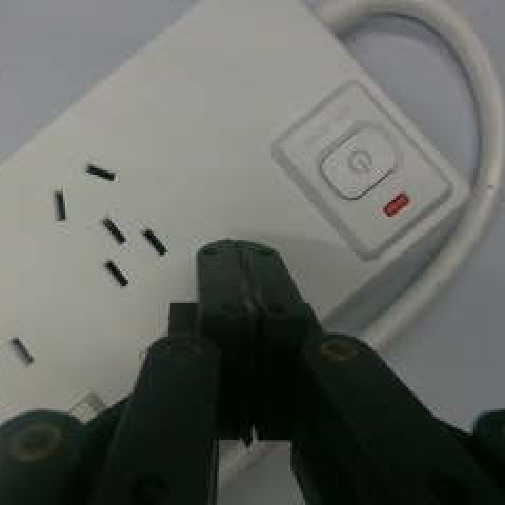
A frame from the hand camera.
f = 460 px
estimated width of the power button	1.2 centimeters
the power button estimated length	1.8 centimeters
